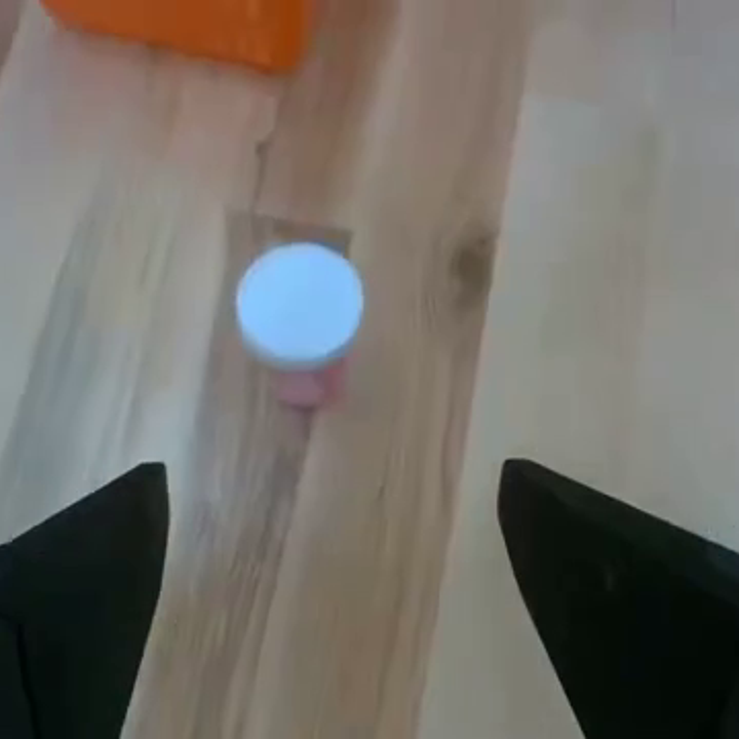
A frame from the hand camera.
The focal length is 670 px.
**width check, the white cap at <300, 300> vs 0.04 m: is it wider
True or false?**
False

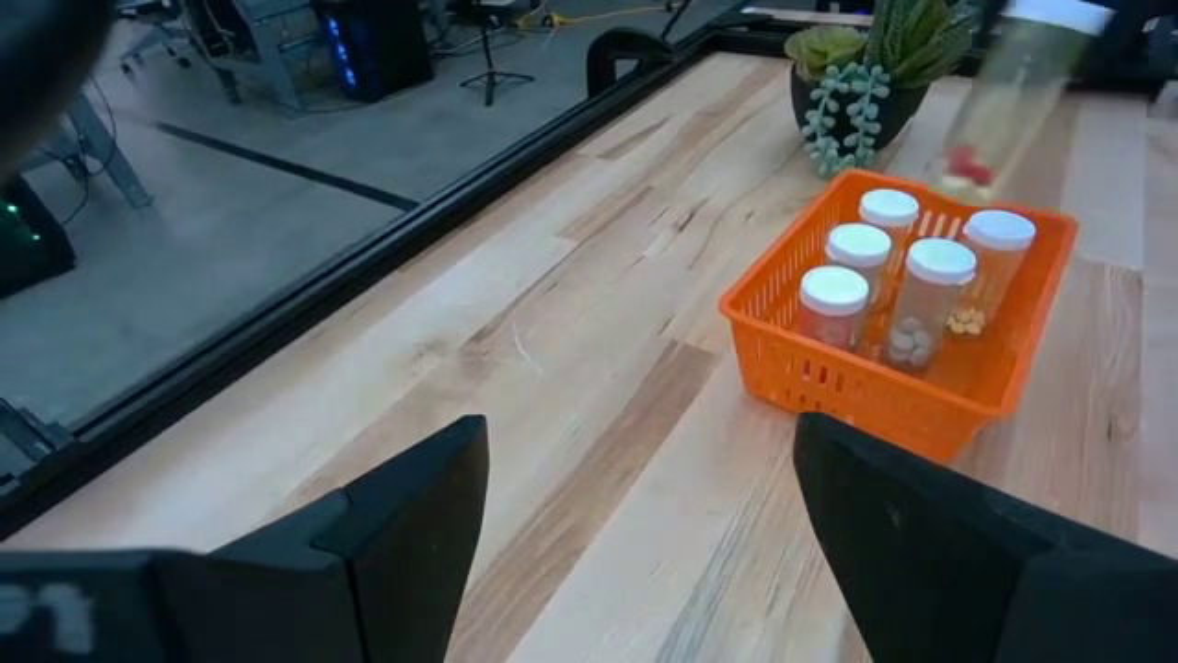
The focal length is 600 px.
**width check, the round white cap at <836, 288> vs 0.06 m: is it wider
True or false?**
False

